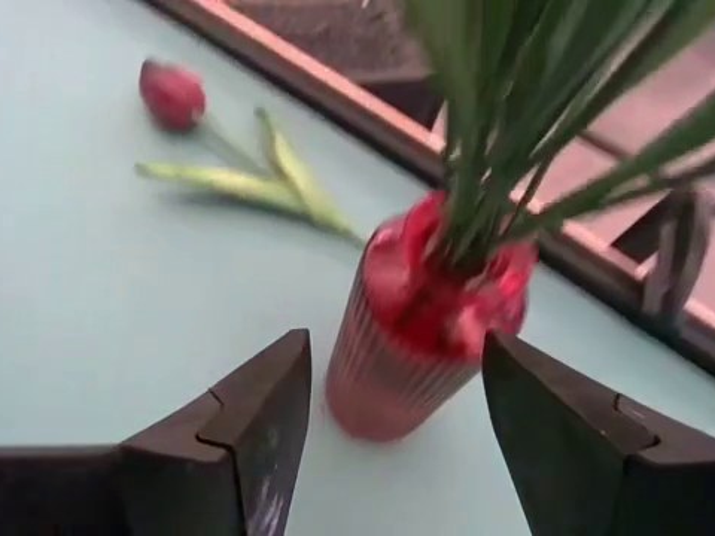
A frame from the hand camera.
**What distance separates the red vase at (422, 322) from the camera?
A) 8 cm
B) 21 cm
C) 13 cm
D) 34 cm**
C) 13 cm

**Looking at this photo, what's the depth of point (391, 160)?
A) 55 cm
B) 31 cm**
B) 31 cm

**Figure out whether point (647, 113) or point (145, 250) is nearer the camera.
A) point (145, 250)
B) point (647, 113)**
A) point (145, 250)

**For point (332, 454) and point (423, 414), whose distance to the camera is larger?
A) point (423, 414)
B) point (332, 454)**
B) point (332, 454)

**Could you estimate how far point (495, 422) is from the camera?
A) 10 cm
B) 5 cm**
A) 10 cm

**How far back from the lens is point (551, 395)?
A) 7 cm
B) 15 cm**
A) 7 cm

